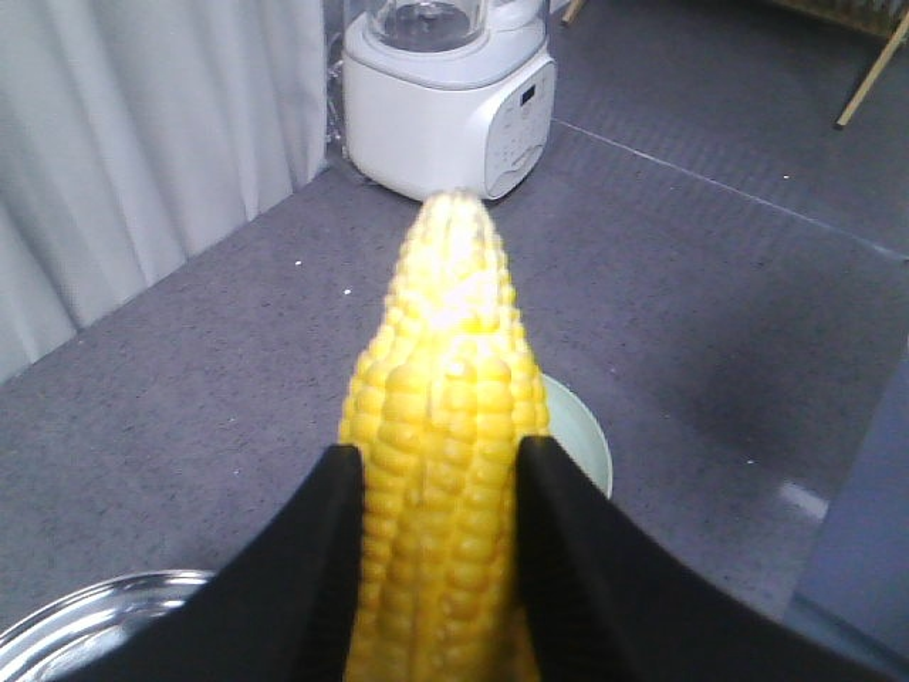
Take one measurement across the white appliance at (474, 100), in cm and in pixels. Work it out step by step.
True span ≈ 23.4 cm
Edge pixels: (344, 100), (553, 100)
Span in pixels = 553 − 344 = 209 px
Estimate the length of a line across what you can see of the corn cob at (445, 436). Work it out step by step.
True span ≈ 3.1 cm
Edge pixels: (340, 436), (521, 436)
Span in pixels = 521 − 340 = 181 px
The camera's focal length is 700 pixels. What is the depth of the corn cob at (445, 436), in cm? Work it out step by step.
Depth = focal length × true span ÷ span in pixels = 700 × 3.1 ÷ 181 = 12.0 cm
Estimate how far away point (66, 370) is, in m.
0.648
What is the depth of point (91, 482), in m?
0.572
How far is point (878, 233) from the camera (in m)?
0.788
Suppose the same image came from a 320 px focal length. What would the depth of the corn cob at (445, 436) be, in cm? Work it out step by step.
Depth = focal length × true span ÷ span in pixels = 320 × 3.1 ÷ 181 = 5.5 cm
